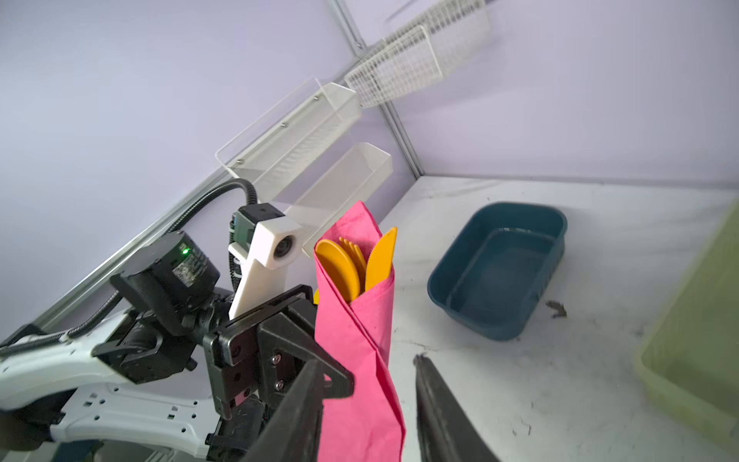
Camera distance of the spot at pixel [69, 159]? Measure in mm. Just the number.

490

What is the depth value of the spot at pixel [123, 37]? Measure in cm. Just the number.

50.2

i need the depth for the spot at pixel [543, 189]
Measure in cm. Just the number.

56.9

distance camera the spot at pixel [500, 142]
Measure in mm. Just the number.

640

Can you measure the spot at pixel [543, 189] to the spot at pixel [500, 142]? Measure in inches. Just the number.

5.9

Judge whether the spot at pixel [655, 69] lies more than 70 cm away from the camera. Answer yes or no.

No

